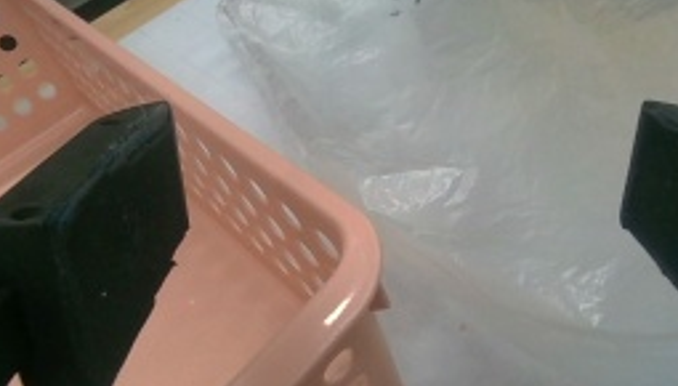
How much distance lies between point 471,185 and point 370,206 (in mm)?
42

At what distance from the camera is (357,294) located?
0.369 ft

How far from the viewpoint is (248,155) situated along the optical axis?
0.487ft

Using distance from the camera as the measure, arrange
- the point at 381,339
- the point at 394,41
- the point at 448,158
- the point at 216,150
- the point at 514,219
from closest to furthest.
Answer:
the point at 381,339 → the point at 216,150 → the point at 514,219 → the point at 448,158 → the point at 394,41

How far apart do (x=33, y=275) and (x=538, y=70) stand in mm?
238

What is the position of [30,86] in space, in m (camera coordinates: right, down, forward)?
(-0.167, -0.058, 0.321)

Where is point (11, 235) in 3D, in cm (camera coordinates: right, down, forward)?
(-3.7, 0.5, 6.9)

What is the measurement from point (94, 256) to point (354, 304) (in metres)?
0.05

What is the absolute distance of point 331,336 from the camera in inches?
4.28

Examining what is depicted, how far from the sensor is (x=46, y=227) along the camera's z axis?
0.07 metres

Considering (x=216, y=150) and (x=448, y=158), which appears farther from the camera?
(x=448, y=158)

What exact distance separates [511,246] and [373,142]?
0.274 ft

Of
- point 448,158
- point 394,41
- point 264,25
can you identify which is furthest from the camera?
point 264,25

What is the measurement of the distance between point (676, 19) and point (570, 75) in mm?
60

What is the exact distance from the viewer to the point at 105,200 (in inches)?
3.13

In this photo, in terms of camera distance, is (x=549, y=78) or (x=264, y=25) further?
(x=264, y=25)

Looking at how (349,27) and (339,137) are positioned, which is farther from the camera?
(349,27)

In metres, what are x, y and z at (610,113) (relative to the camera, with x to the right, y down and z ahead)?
(0.113, -0.033, 0.232)

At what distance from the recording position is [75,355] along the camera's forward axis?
0.07 meters

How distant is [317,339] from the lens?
0.357ft

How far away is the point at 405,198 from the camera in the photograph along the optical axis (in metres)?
0.23

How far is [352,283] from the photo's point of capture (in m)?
0.11

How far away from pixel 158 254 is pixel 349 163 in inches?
6.51
